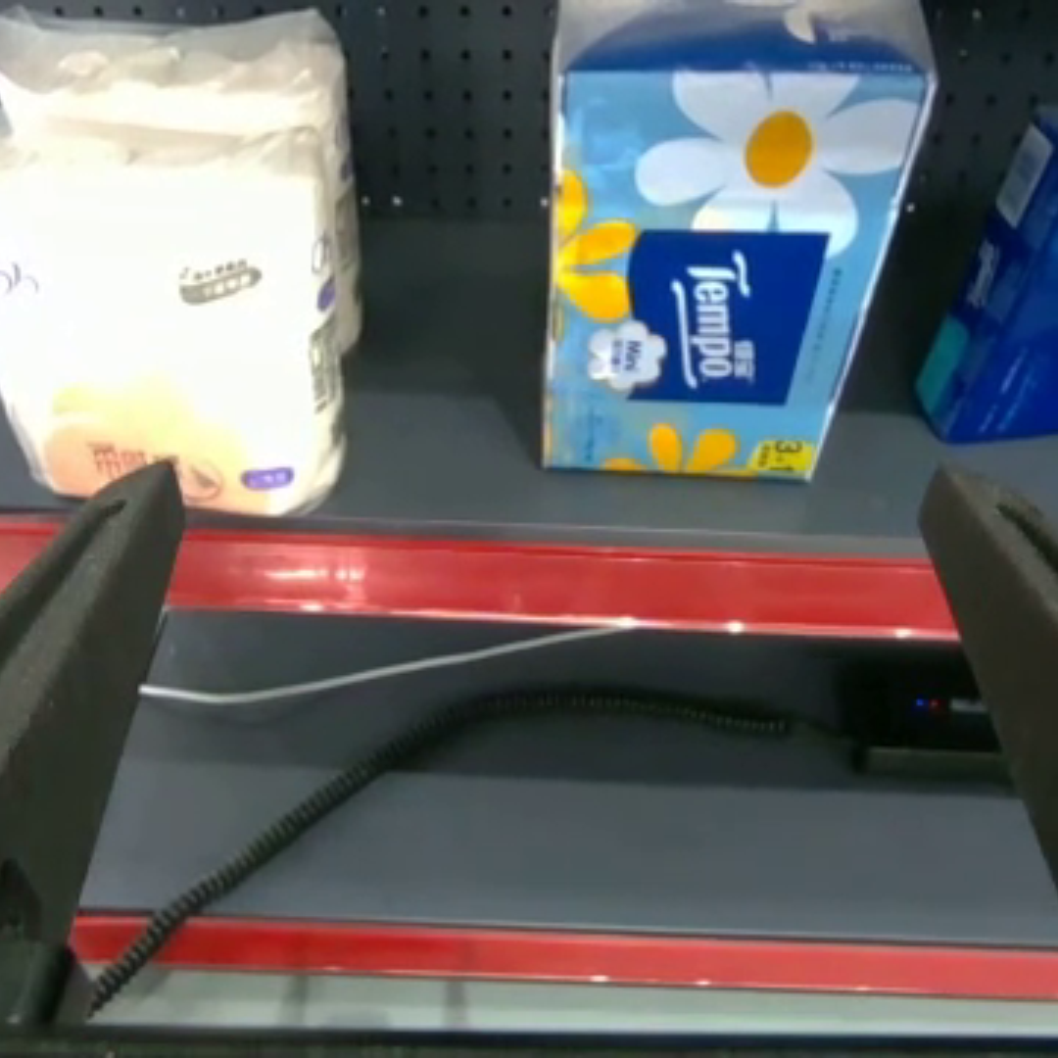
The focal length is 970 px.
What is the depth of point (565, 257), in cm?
39.5
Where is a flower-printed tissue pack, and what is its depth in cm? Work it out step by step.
Pixel: (742, 104)
Edges: (553, 231), (888, 240)
Size in the image = √((888 − 553)² + (240 − 231)²) = 335 px
Physical size ≈ 13.2 cm
Depth = focal length × physical size ÷ size in the image = 970 × 13.2 ÷ 335 = 38.2 cm
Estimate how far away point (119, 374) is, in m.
0.417
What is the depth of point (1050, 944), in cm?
70.7
